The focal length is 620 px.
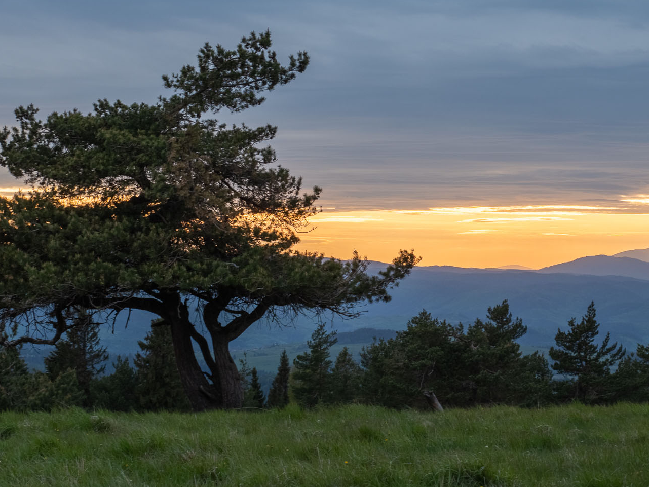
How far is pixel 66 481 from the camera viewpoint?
22.4 feet

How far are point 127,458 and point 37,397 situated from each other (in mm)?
28074

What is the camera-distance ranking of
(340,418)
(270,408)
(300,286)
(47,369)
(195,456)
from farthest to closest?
(47,369)
(300,286)
(270,408)
(340,418)
(195,456)

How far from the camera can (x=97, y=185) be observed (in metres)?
18.0

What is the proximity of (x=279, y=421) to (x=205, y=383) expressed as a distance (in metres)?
7.95

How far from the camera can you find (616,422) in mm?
11468

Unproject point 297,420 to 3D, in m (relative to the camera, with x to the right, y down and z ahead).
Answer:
(-0.52, 3.49, 12.27)

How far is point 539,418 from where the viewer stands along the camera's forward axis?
12.0m

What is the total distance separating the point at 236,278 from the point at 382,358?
52.8 m

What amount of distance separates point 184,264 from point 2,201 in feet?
16.7

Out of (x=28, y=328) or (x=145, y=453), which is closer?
(x=145, y=453)

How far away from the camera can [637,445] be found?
8442mm

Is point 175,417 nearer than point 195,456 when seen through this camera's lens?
No

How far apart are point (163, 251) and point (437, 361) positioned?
4108 centimetres

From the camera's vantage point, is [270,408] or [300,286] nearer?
[270,408]

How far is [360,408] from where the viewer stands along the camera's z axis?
45.1ft

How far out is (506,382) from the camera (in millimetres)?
56038

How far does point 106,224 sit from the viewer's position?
53.7 ft

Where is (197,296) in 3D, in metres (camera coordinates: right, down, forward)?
(-3.65, 1.54, 18.25)

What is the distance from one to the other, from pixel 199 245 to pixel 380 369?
55.8 m

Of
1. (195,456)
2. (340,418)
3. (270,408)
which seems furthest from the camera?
(270,408)

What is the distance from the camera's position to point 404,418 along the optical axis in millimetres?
12109

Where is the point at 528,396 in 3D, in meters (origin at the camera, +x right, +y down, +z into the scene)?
(19.28, 14.44, 57.28)
